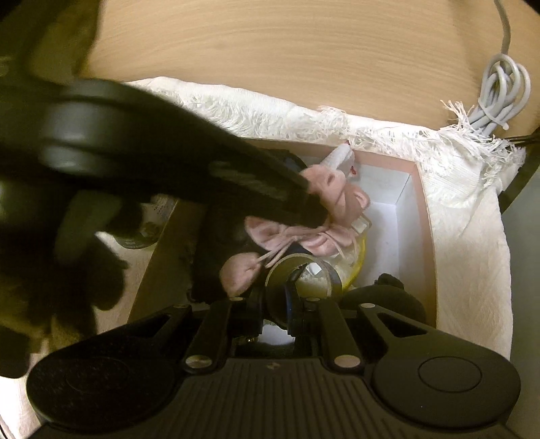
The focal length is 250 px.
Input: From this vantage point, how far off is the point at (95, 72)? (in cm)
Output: 26.6
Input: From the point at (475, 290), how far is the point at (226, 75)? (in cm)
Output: 32.5
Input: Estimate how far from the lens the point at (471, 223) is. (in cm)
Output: 18.5
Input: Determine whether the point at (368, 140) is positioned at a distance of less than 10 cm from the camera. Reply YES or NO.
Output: NO
